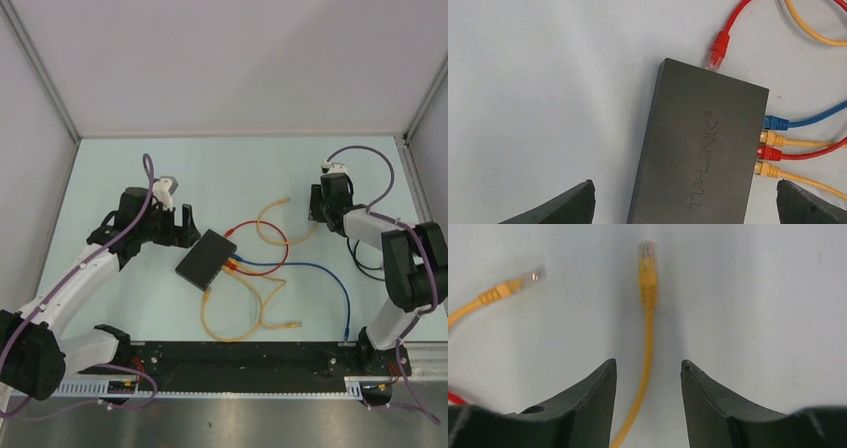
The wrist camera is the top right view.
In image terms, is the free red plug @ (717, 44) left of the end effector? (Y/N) N.
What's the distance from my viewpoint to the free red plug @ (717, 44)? Approximately 28.2 cm.
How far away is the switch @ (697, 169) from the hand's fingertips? Approximately 11.4 cm.
